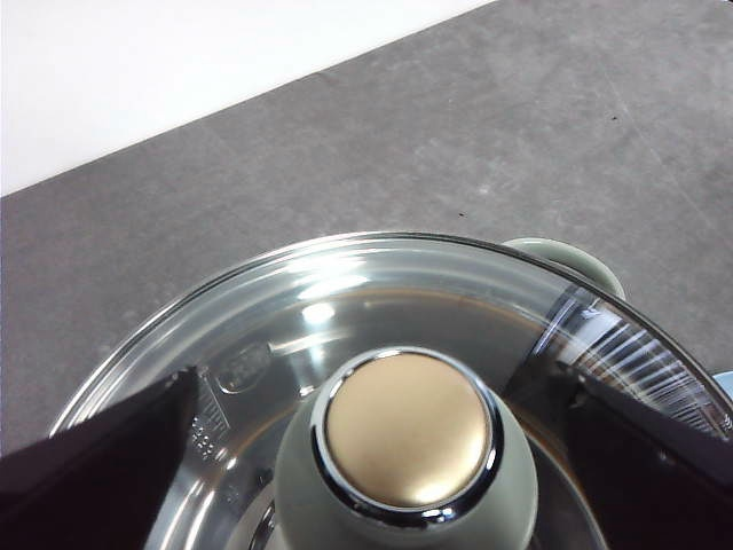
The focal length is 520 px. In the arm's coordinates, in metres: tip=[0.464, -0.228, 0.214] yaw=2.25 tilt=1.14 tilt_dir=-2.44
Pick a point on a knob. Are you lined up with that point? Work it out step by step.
Knob: at (407, 440)
Going straight down, the gripper lands at: (375, 382)
Offset right in the image ≈ 0.007 m
Offset up in the image ≈ -0.015 m
Image right, in the arm's axes = (cos(yaw), sin(yaw)) = (cos(2.25), sin(2.25)) = (-0.628, 0.778)
Image up, in the arm's axes = (-sin(yaw), cos(yaw)) = (-0.778, -0.628)
Move = offset right * image right + offset up * image up = 0.007 * (-0.628, 0.778) + (-0.015) * (-0.778, -0.628) = (0.007, 0.015) m
Target = tip + move = (0.464, -0.228) + (0.007, 0.015) = (0.471, -0.213) m
Distance to move = sqrt(0.007^2 + 0.015^2) = 0.017 m
Lined up (within 0.02 m)? 0.017 < 0.02, so yes
